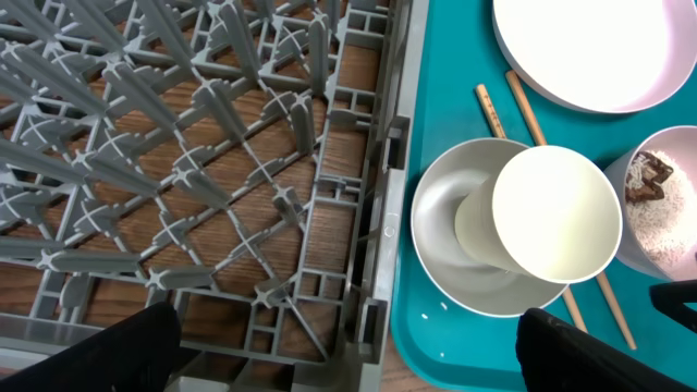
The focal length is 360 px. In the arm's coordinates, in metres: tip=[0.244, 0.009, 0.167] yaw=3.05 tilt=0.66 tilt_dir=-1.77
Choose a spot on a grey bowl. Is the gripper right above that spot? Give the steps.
Grey bowl: at (436, 213)
Going straight down, the gripper lands at: (329, 288)
Gap right in the image: about 0.083 m
Gap up in the image: about 0.058 m
Image right, in the arm's axes = (cos(yaw), sin(yaw)) = (cos(3.05), sin(3.05)) = (-0.996, 0.091)
Image up, in the arm's axes = (-sin(yaw), cos(yaw)) = (-0.091, -0.996)
Move = gap right * image right + gap up * image up = 0.083 * (-0.996, 0.091) + 0.058 * (-0.091, -0.996) = (-0.088, -0.050) m
New position = tip + move = (0.244, 0.009) + (-0.088, -0.050) = (0.156, -0.041) m
Length of the move = sqrt((-0.088)^2 + (-0.050)^2) = 0.101 m
Lined up (within 0.02 m)? 0.101 >= 0.02, so no
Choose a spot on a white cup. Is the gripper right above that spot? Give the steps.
White cup: at (556, 213)
Going straight down, the gripper lands at: (329, 288)
Gap right in the image: about 0.127 m
Gap up in the image: about 0.046 m
Image right, in the arm's axes = (cos(yaw), sin(yaw)) = (cos(3.05), sin(3.05)) = (-0.996, 0.091)
Image up, in the arm's axes = (-sin(yaw), cos(yaw)) = (-0.091, -0.996)
Move = gap right * image right + gap up * image up = 0.127 * (-0.996, 0.091) + 0.046 * (-0.091, -0.996) = (-0.131, -0.034) m
New position = tip + move = (0.244, 0.009) + (-0.131, -0.034) = (0.113, -0.025) m
Length of the move = sqrt((-0.131)^2 + (-0.034)^2) = 0.135 m
Lined up (within 0.02 m)? 0.135 >= 0.02, so no
